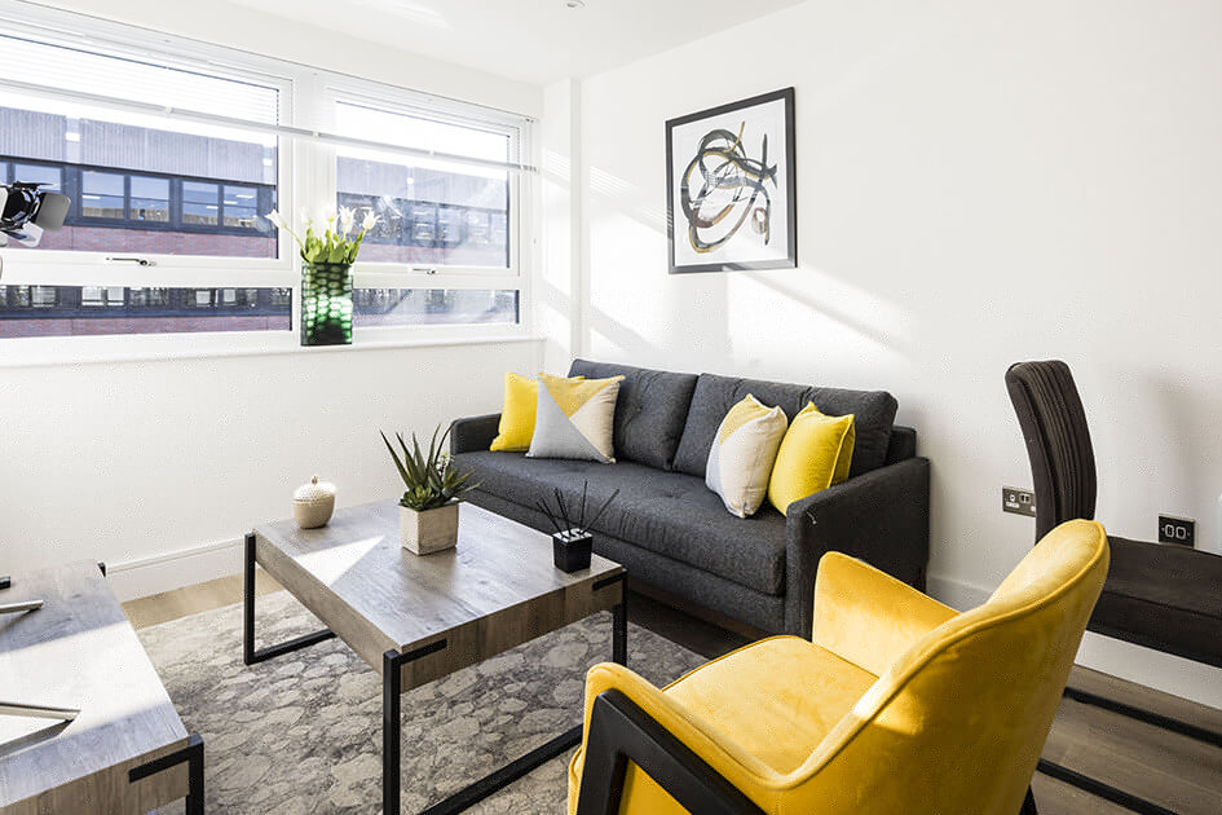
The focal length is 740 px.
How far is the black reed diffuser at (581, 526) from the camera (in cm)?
204.9
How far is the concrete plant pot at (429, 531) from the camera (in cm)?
219.9
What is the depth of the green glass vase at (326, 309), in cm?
349.8
